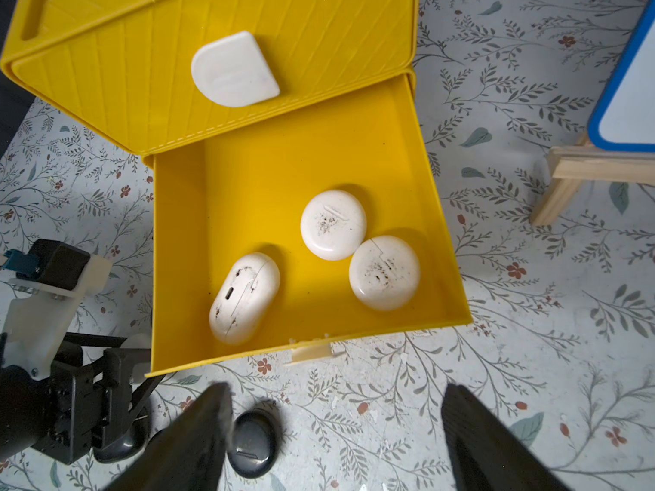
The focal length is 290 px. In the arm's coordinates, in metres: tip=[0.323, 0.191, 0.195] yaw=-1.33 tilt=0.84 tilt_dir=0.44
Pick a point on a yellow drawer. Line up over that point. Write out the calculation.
Yellow drawer: pixel (260, 182)
Spot straight below the gripper: (385, 368)
Gap right in the image ≈ -0.095 m
Gap up in the image ≈ 0.142 m
Image right, in the arm's axes = (cos(yaw), sin(yaw)) = (cos(-1.33), sin(-1.33)) = (0.238, -0.971)
Image up, in the arm's axes = (-sin(yaw), cos(yaw)) = (0.971, 0.238)
Move = gap right × image right + gap up × image up = -0.095 × (0.238, -0.971) + 0.142 × (0.971, 0.238) = (0.115, 0.126) m
Target = tip + move = (0.323, 0.191) + (0.115, 0.126) = (0.438, 0.317) m
Length of the move = √(0.115² + 0.126²) = 0.171 m
Lined up before moving (within 0.02 m)? 0.171 ≥ 0.02, so no
